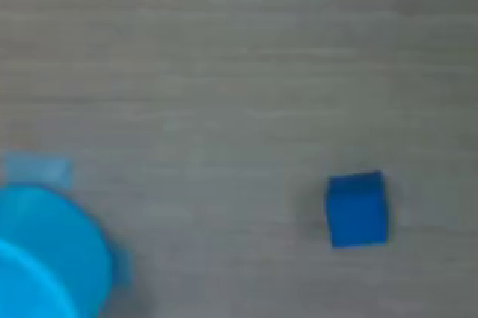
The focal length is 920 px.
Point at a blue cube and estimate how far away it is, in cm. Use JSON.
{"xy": [358, 213], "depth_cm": 42.1}
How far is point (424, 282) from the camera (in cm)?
45.7
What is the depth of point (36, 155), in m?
0.448
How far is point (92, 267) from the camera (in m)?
0.427
